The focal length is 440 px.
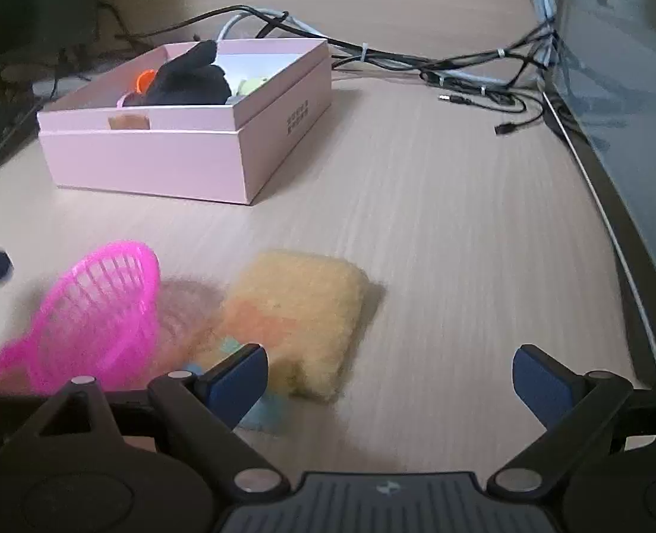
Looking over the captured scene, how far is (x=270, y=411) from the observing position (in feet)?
0.563

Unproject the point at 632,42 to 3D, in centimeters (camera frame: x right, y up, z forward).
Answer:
(16.9, 12.7, 18.4)

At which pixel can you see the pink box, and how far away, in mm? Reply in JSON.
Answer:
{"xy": [240, 140], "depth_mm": 256}

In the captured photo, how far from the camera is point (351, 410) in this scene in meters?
0.170

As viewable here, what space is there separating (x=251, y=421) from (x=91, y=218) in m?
0.207

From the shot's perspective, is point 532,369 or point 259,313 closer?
point 532,369

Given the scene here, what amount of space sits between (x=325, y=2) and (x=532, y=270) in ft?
1.327

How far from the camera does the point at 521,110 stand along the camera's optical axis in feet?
1.303

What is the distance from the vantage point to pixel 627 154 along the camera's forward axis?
197 millimetres

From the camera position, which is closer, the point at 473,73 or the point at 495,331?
the point at 495,331

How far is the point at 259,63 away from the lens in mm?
410

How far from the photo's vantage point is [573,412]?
0.071m

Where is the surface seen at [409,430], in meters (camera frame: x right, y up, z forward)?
(0.030, -0.063, 0.161)

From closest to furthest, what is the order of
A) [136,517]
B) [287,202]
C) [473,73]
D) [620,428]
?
1. [136,517]
2. [620,428]
3. [287,202]
4. [473,73]

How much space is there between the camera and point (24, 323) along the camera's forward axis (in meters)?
0.211

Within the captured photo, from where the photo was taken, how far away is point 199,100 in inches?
12.60

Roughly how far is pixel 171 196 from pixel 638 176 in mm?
293

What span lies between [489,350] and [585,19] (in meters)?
0.273

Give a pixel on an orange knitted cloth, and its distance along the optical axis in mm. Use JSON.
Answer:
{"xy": [298, 319], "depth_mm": 191}
